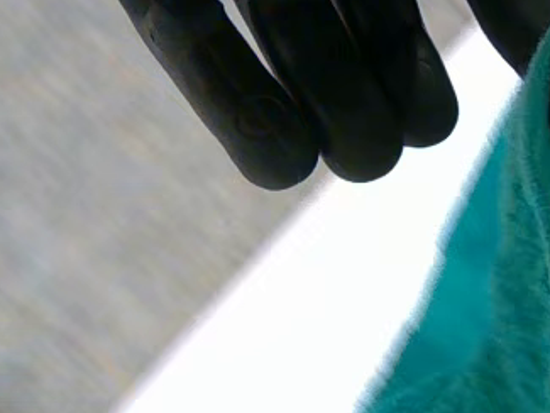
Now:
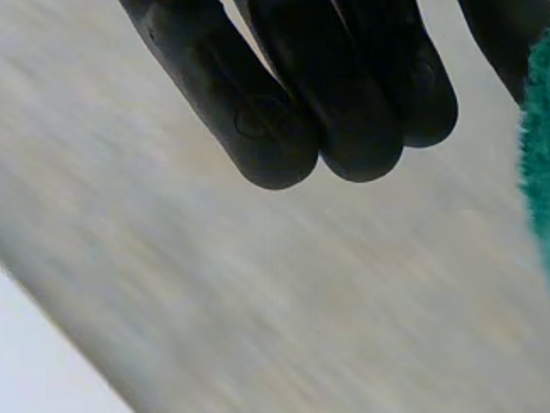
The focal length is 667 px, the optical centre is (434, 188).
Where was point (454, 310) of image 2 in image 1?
[83, 126]
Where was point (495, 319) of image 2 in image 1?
[127, 132]
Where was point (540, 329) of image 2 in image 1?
[174, 139]
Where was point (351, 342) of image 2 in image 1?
out of view
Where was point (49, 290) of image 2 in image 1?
out of view
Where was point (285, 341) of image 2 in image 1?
out of view
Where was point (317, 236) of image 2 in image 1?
out of view
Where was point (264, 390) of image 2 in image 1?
out of view
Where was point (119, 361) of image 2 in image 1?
out of view
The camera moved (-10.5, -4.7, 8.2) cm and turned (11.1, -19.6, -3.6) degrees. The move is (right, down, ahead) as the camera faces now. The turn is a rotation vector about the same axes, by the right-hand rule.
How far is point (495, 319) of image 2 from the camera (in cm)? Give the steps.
In image 1: (127, 132)
Lens distortion: small
With the camera's turn undone = (127, 132) rotated by (-11.1, 19.6, 3.6) degrees = (374, 251)
Shift in x = 374 - 495 = -121 px
Pixels from centre = 374 - 434 = -60 px
Depth = (focal length * move right - pixels from centre * move ahead) / shift = (667 * (-10.5) - (-60) * 8.2) / (-121) = (-7003.5 - (-492)) / (-121) = -6511.5 / (-121) = 53.8 cm
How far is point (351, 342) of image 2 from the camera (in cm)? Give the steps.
In image 1: out of view, so can't triangulate
Depth by eye: about 52.7 cm
